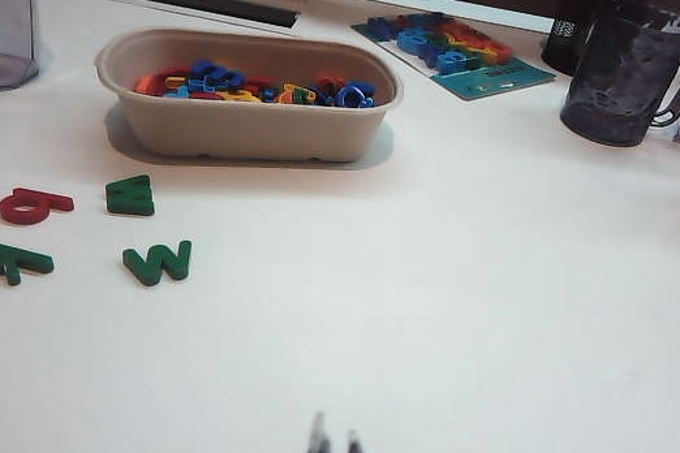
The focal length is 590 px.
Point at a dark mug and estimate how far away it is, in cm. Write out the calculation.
Pixel: (640, 41)
Edges: (604, 142), (670, 12)
Size in pixels = sqrt((670 - 604)^2 + (142 - 12)^2) = 146 px
Actual size: about 11.5 cm
Depth = focal length * actual size / size in pixels = 590 * 11.5 / 146 = 46.5 cm
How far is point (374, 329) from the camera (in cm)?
28.8
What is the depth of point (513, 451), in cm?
24.7
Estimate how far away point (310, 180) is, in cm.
38.1
